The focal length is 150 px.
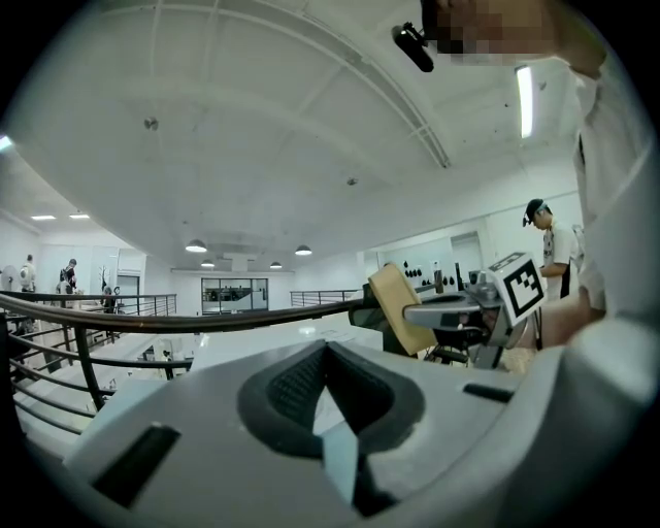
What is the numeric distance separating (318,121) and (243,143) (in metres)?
1.33

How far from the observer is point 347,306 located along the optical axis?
106.5cm

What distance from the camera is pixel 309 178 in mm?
3307

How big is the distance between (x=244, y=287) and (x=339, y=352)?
6.72 m

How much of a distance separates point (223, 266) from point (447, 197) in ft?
25.05

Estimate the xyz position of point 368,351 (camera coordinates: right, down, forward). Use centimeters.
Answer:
(2.3, 5.3, 8.5)

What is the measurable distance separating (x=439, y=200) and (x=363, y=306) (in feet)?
11.05

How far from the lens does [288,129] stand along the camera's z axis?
205.0 cm

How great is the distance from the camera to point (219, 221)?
3.94 metres

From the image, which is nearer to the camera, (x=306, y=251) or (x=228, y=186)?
(x=228, y=186)

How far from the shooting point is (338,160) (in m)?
2.85

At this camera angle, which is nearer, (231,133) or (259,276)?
(231,133)

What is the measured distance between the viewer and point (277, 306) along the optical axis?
5.87 meters

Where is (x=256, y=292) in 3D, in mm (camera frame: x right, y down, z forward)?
(-2965, 1169, 5894)

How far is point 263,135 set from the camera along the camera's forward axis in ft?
6.77

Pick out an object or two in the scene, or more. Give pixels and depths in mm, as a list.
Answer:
- container (397, 304): 222 mm

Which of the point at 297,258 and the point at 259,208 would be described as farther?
the point at 297,258

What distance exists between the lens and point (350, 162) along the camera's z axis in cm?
290.9
